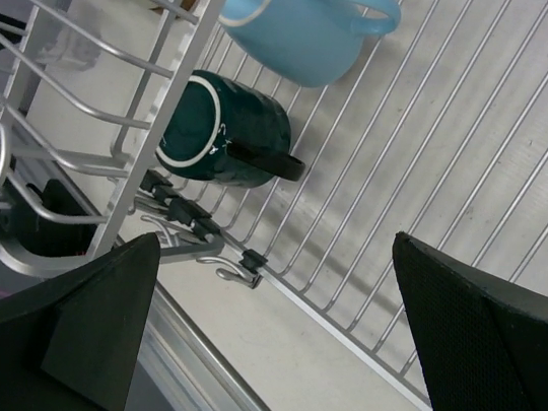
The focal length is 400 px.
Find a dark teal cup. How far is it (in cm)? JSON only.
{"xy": [226, 136], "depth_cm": 28.1}
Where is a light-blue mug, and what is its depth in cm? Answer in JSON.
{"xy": [292, 14], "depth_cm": 25.2}
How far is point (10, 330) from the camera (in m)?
0.07
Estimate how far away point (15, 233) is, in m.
0.21
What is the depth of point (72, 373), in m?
0.09
